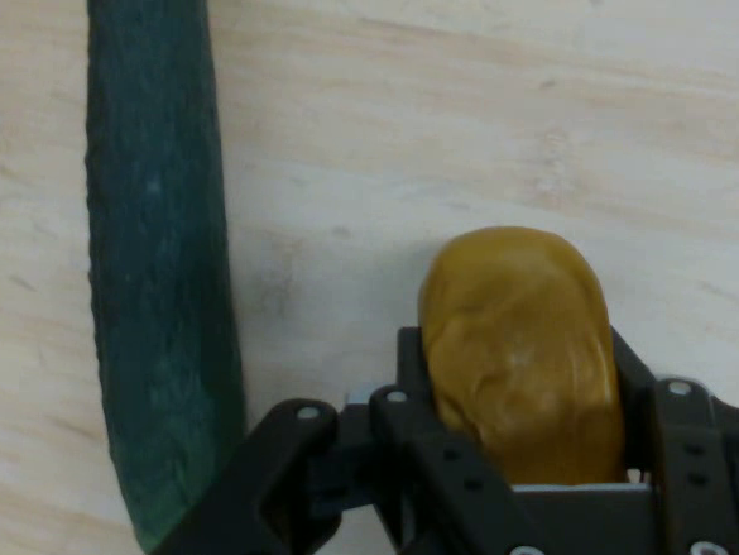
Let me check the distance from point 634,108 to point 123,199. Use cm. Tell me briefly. Around 15.0 cm.
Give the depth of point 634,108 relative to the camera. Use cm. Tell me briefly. 22.7 cm.
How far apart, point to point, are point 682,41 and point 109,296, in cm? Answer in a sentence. My estimate is 18.0 cm.
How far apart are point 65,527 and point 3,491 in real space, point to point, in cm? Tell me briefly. Roughly 2.4 cm.
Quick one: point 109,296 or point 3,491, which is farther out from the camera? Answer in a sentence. Point 3,491 is the more distant one.
